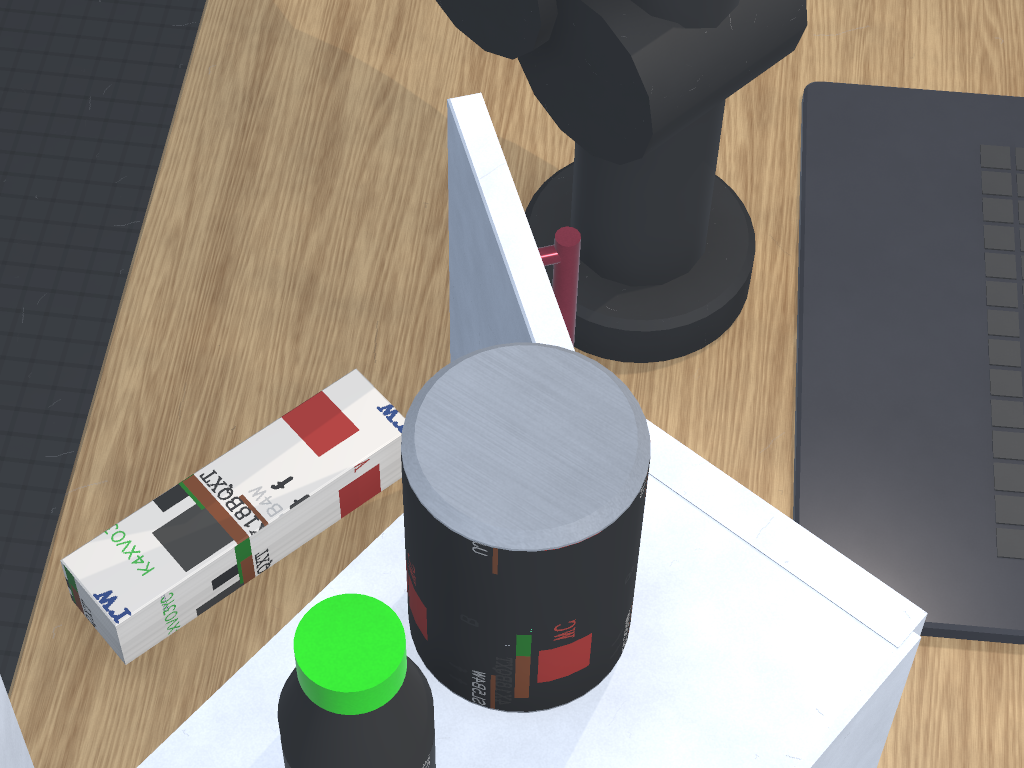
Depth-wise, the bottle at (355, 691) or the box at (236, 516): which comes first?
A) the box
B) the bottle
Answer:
B
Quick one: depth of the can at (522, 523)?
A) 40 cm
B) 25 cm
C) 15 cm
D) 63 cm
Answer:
D
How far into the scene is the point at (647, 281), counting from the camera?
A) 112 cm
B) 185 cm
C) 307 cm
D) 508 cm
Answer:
A
